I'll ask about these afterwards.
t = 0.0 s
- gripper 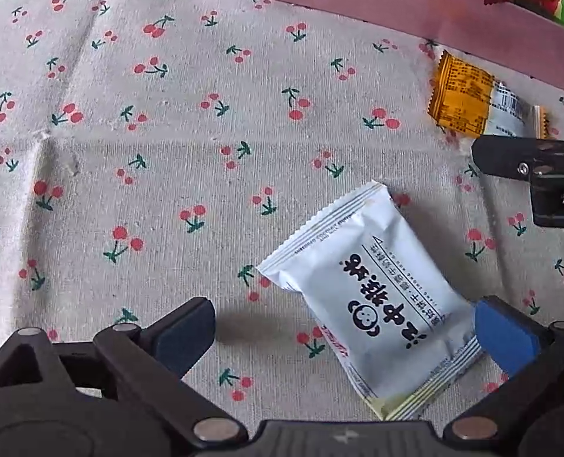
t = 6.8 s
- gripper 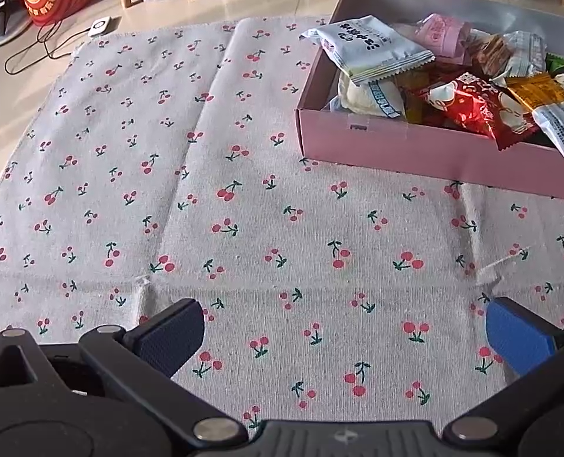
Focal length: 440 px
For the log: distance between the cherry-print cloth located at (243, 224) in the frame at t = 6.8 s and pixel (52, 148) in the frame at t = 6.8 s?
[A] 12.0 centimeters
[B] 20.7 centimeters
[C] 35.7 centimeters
B
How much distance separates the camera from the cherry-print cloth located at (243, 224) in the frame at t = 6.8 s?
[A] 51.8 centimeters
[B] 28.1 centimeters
B
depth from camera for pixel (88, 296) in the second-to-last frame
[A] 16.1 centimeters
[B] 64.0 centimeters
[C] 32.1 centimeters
A
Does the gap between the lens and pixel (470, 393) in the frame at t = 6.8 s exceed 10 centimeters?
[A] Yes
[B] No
A
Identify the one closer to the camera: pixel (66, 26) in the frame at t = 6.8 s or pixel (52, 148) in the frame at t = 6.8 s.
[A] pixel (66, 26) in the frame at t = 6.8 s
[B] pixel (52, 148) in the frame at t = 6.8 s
B
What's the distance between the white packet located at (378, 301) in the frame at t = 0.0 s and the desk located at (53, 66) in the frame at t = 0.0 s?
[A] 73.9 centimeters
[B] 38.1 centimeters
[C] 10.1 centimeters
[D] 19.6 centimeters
D
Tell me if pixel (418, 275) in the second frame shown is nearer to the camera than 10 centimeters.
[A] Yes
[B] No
B
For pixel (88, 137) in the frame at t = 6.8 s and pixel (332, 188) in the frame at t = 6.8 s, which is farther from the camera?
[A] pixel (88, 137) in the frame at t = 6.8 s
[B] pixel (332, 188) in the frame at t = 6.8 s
A
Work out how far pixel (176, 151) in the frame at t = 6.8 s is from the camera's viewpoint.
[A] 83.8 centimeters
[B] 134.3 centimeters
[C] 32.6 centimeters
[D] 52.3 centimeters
C
